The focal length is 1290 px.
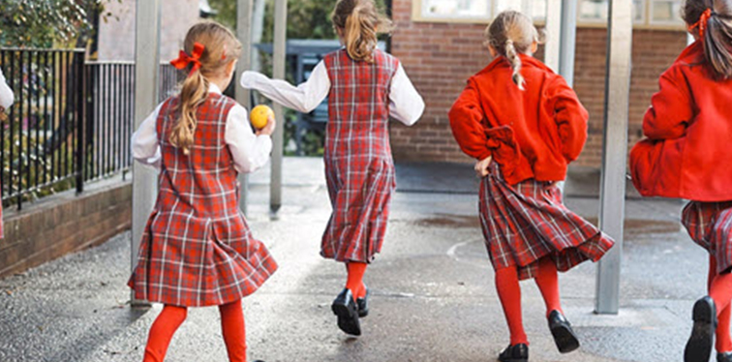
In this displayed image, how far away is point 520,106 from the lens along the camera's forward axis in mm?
5454

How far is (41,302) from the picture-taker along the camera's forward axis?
686 centimetres

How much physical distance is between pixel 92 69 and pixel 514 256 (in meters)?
5.00

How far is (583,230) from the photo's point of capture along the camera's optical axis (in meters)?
5.43

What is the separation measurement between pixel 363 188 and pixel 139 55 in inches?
53.4

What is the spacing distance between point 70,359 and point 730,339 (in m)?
2.82

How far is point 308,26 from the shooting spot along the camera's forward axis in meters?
37.9

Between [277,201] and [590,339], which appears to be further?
[277,201]

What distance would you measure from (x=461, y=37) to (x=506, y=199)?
1134 centimetres

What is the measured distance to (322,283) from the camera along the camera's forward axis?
7730 mm

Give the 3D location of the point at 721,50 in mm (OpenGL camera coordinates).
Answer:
(1412, 517, -5085)

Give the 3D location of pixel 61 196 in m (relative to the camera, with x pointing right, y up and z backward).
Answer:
(-2.14, -0.11, -9.10)

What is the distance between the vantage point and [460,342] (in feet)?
19.7

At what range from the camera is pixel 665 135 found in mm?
5270

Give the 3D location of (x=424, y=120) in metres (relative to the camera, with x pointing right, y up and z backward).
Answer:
(0.77, 0.79, -16.87)

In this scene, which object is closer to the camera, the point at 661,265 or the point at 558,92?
the point at 558,92

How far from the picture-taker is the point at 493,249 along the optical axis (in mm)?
5594

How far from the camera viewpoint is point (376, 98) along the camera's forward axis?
626 centimetres

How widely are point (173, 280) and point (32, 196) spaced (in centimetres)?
444

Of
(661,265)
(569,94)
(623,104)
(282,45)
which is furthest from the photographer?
(282,45)

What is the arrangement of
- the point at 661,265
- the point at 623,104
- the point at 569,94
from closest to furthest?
the point at 569,94 < the point at 623,104 < the point at 661,265

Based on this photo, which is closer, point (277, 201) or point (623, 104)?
point (623, 104)

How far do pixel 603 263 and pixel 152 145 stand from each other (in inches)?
111
